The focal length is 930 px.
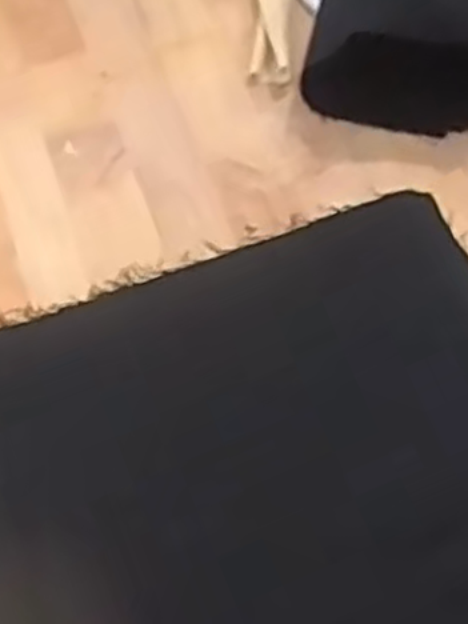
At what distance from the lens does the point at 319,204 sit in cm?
62.9

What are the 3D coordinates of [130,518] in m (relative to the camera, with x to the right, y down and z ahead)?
(-0.057, 0.112, 0.504)

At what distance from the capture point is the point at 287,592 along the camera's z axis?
0.49 metres

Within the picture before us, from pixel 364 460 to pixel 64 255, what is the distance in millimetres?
249

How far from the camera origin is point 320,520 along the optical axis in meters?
0.49

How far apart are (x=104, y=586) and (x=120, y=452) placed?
0.07 meters

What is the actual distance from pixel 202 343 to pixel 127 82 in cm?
27.1

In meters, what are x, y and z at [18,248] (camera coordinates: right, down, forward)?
(-0.145, -0.043, 0.619)

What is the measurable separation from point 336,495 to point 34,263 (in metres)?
0.26

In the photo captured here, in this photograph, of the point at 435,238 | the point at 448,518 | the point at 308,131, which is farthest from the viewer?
the point at 308,131

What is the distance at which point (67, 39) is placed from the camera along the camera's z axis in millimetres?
720

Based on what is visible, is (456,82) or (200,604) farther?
(456,82)

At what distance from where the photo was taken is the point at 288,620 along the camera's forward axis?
0.49 m

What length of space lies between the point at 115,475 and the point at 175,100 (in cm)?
30.6

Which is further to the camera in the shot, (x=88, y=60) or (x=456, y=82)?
(x=88, y=60)

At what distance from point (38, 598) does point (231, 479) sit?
11.9cm

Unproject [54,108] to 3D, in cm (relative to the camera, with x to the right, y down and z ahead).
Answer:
(-13.3, -15.1, 68.4)

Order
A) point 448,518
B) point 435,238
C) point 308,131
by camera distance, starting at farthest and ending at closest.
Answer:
point 308,131 → point 435,238 → point 448,518

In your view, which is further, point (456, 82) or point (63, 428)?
point (456, 82)

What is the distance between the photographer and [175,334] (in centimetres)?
51.6

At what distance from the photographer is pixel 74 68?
2.311 feet

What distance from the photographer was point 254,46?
71.0cm

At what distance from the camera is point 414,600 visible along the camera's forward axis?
476 millimetres
